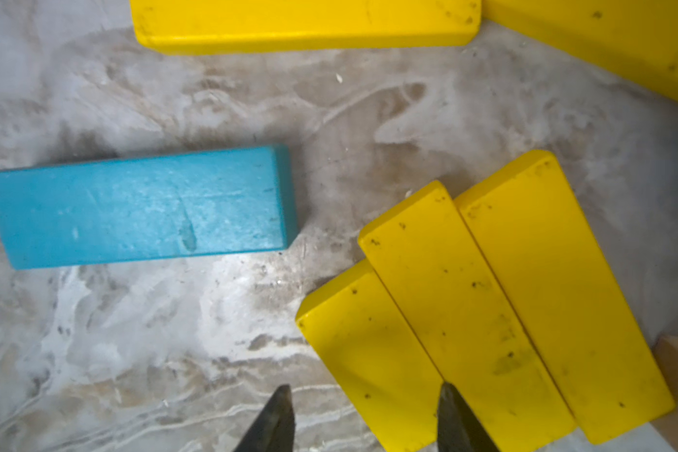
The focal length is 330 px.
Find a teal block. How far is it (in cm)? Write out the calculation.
Position in the image: (212, 202)
Edge pixels: (135, 158), (144, 259)
Span in pixels = sqrt((144 - 135)^2 + (259 - 158)^2) = 101 px
Real span: about 2.8 cm
Distance = focal length * real span / span in pixels = 330 * 2.8 / 101 = 9.1 cm
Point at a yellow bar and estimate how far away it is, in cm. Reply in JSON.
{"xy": [521, 210], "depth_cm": 9.3}
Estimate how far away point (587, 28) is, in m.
0.08
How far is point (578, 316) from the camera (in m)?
0.10
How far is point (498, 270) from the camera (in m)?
0.10
